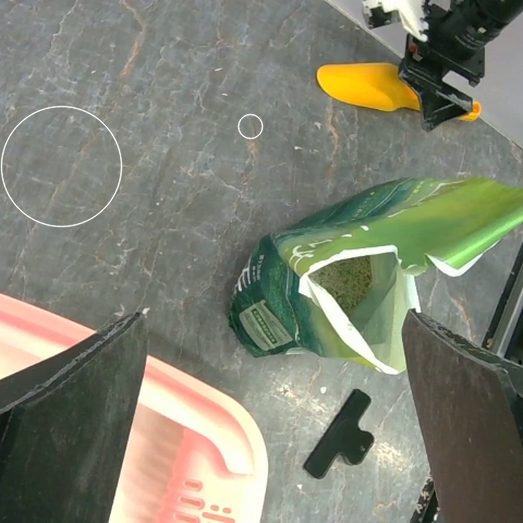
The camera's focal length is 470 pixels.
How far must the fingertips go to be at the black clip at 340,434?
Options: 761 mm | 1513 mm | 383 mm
383 mm
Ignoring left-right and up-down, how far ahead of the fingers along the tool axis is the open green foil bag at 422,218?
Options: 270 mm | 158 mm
158 mm
